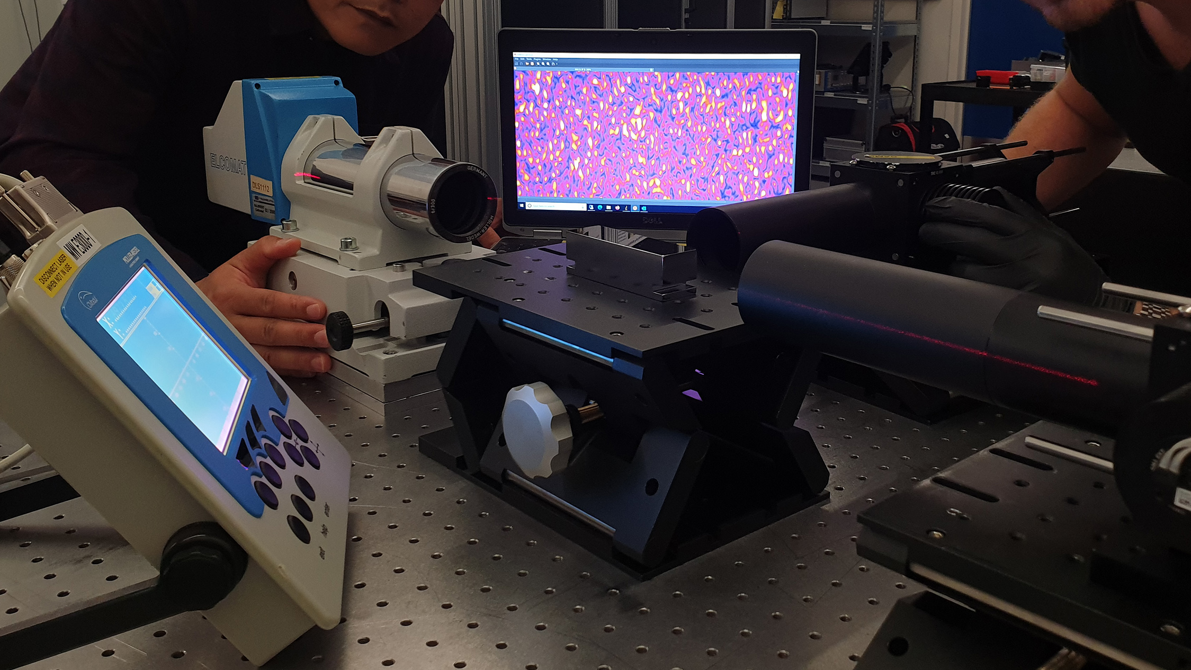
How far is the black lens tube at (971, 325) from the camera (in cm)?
50.0
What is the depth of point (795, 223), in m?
0.74
